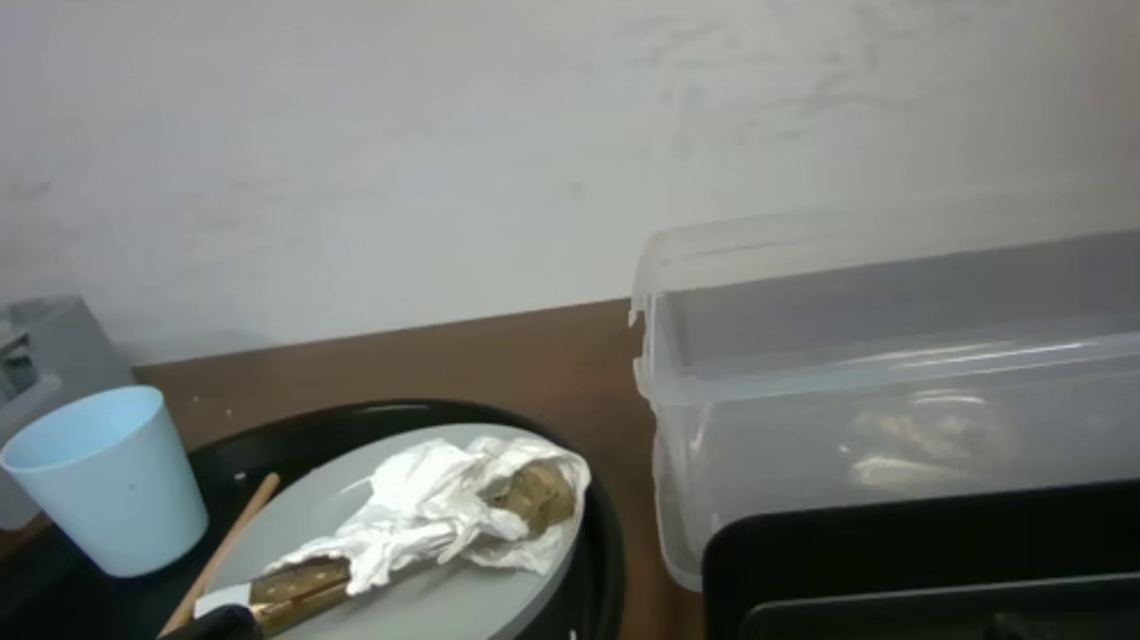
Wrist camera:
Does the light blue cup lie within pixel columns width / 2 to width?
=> No.
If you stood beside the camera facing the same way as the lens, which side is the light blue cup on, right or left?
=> Left.
